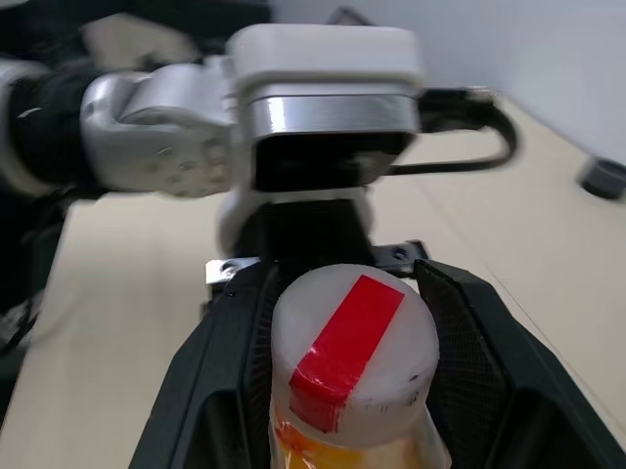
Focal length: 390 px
Q1. Let me know whether the surface at (76, 311) is farther from the camera than 50 cm.
A1. no

Q2. I'd like the distance from the camera to the surface at (335, 305). Reply in plain English.
A2. I'd say 8.4 cm.

Q3. distance from camera to the surface at (191, 343)? Reply in plain English.
A3. Roughly 6.6 cm from the viewpoint.

Q4. how far away is the surface at (224, 293) from the camera in this shot
Reply in plain English.
A4. Looks like 7.7 cm.

